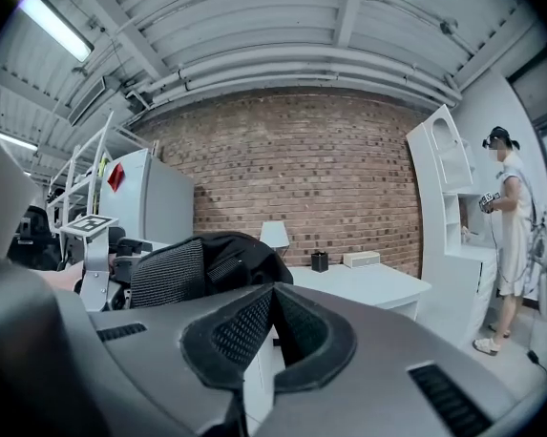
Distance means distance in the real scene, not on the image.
point x=240, y=299 / point x=248, y=130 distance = 146.6cm
point x=218, y=102 distance from viewpoint = 128.1cm
Distance (point x=218, y=102, point x=338, y=182) = 154.2cm
point x=329, y=207 distance from viewpoint = 113.1cm
